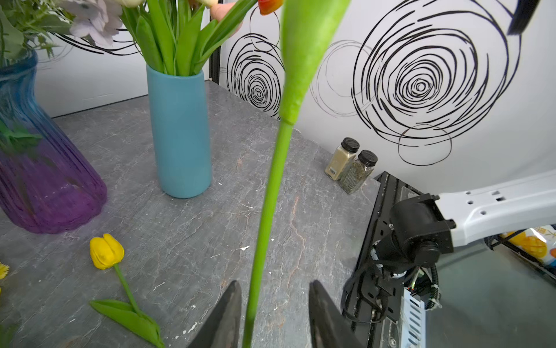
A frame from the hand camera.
Q1. Which sits further from the lens, the blue vase @ (181,135) or point (81,136)?
A1. point (81,136)

Q2. Which of these two is further from the camera: point (330,233), point (343,176)?
A2. point (343,176)

Q3. How far from the camera would you say point (206,323) is?
A3. around 6.7 centimeters

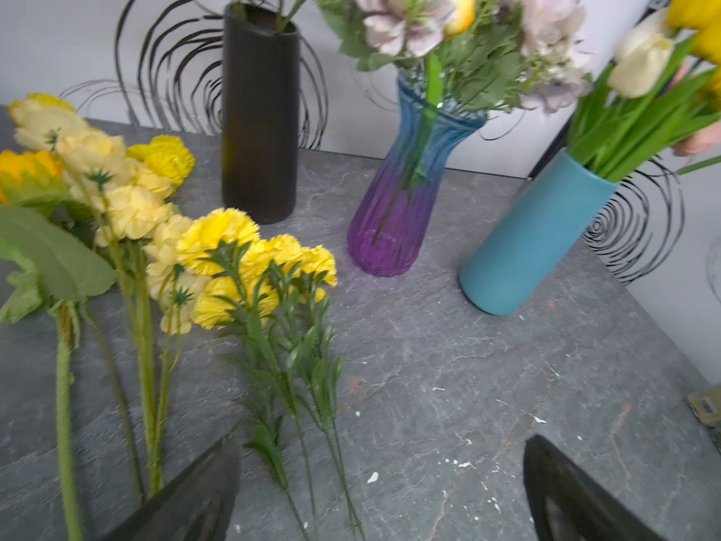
Q4. Which sits further from the lens, point (694,222) or point (102,332)?
A4. point (694,222)

Q5. Which of these two is further from the camera: point (522,250), point (79,304)?
A5. point (522,250)

Q6. How far from the camera would you say point (605,334) is?
A6. around 48.5 centimeters

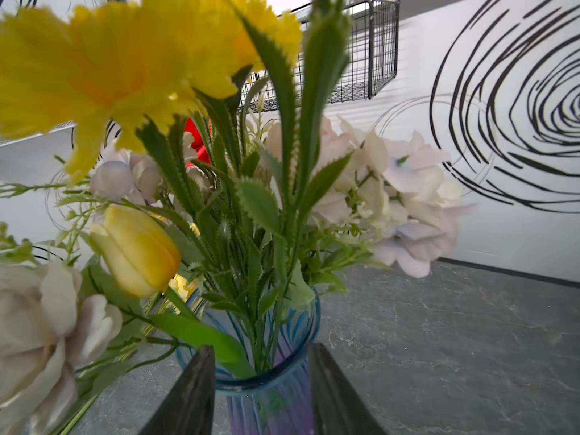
Q7. Which sits further from the lens, the yellow tulip @ (135,249) or point (175,376)?
A7. point (175,376)

Q8. Which of these two is further from the camera: point (395,187), point (1,361)?
A8. point (395,187)

Q9. How far from the camera would you say point (21,348) is?
A9. around 6.7 centimeters

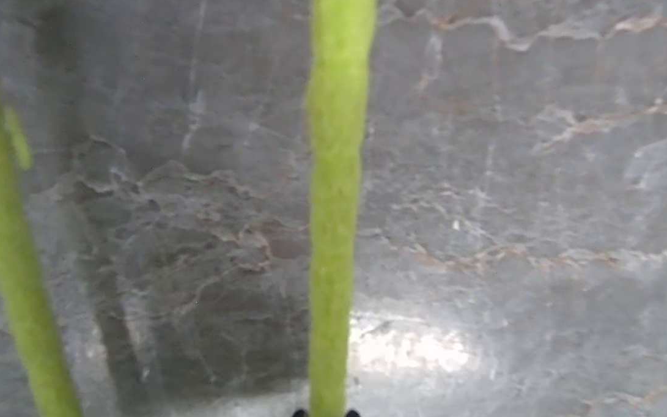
Q10. Which sits further from the lens, point (425,35) or point (523,403)?
A10. point (523,403)

Q11. How far from the camera would you say point (47,36) is?
A11. around 7.6 centimeters

